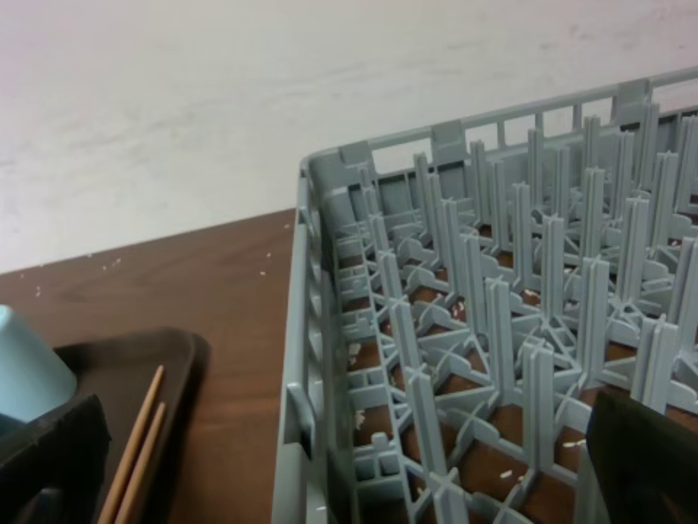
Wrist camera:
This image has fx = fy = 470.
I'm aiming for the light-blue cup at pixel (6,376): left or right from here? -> left
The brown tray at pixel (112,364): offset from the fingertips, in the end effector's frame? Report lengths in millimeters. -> 206 mm left, 179 mm down, 258 mm forward
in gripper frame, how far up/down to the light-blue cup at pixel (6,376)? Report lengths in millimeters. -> 148 mm down
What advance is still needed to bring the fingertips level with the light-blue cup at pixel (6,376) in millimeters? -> roughly 202 mm
